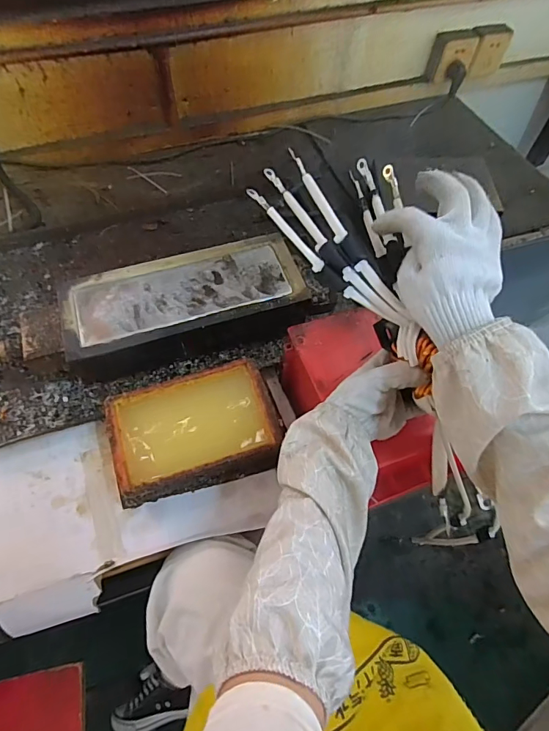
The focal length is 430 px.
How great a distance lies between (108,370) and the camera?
621 millimetres

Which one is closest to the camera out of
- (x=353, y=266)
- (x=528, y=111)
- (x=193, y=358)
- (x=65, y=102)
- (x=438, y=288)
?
(x=438, y=288)

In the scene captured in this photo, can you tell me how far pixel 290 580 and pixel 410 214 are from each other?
0.313 m

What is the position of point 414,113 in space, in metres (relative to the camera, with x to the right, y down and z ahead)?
(0.330, -0.592, 1.026)

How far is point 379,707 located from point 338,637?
0.591ft

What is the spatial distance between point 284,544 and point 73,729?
0.396 metres

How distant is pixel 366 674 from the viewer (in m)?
0.407

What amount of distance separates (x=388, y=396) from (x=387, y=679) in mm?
278

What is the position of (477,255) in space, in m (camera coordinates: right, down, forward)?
(0.166, -0.090, 0.356)

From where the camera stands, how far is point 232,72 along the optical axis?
34.41 inches

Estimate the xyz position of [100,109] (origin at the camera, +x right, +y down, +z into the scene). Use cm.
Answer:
(-34.6, -50.9, 85.8)

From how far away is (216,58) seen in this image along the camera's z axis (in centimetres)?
84.3

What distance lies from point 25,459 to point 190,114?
0.753m

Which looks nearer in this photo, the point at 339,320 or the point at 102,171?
the point at 339,320

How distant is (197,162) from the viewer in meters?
0.906

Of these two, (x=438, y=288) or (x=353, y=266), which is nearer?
(x=438, y=288)

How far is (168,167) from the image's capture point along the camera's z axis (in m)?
0.893

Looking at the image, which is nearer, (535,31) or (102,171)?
(102,171)

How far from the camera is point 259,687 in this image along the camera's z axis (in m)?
0.267

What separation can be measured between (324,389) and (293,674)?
0.961 ft

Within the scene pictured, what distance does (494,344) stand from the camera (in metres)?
0.336

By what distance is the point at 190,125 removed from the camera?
0.919 m

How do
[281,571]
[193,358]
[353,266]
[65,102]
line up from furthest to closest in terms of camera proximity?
[65,102] → [193,358] → [353,266] → [281,571]
